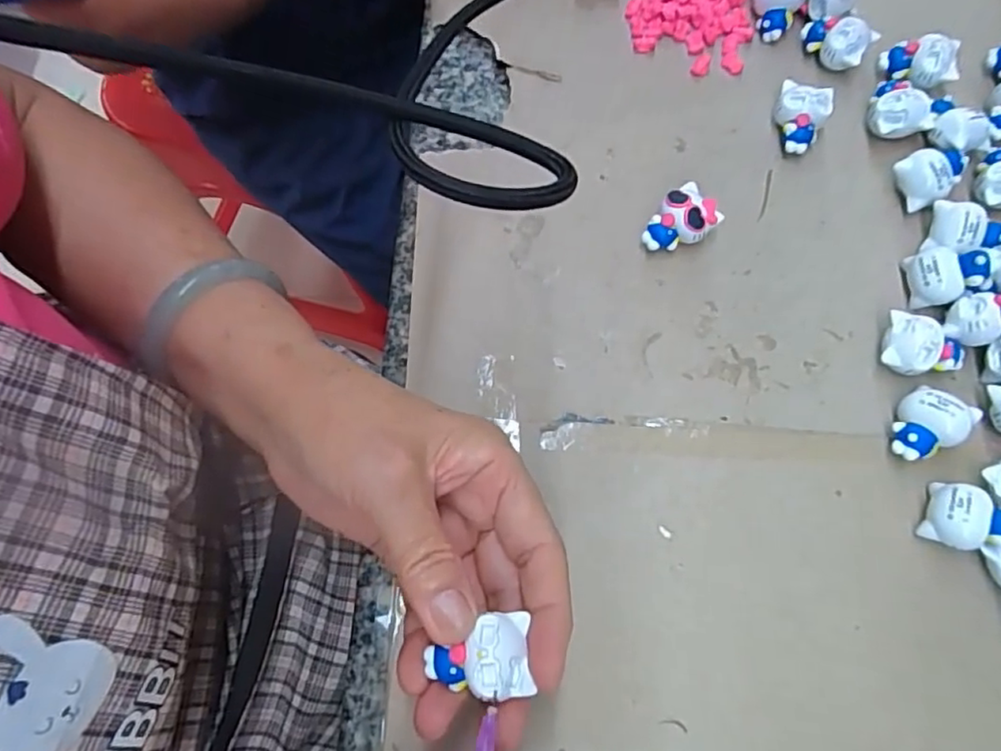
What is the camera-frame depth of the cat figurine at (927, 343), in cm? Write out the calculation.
Edges: (879, 349), (964, 349)
Real span parallel to the image plane ≈ 3.7 cm
Span in the image = 964 − 879 = 85 px
Focal length ≈ 620 px
Depth = focal length × real span ÷ span in the image = 620 × 3.7 ÷ 85 = 27.0 cm
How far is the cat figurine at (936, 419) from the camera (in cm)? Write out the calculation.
Edges: (892, 421), (980, 421)
Real span parallel to the image plane ≈ 3.7 cm
Span in the image = 980 − 892 = 88 px
Depth = focal length × real span ÷ span in the image = 620 × 3.7 ÷ 88 = 26.1 cm
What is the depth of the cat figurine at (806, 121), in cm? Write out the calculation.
Edges: (793, 80), (794, 156)
Real span parallel to the image plane ≈ 3.8 cm
Span in the image = √((794 − 793)² + (156 − 80)²) = 76 px
Depth = focal length × real span ÷ span in the image = 620 × 3.8 ÷ 76 = 31.0 cm
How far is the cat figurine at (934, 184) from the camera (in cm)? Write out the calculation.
Edges: (897, 191), (967, 157)
Real span parallel to the image plane ≈ 3.8 cm
Span in the image = √((967 − 897)² + (191 − 157)²) = 78 px
Depth = focal length × real span ÷ span in the image = 620 × 3.8 ÷ 78 = 30.2 cm
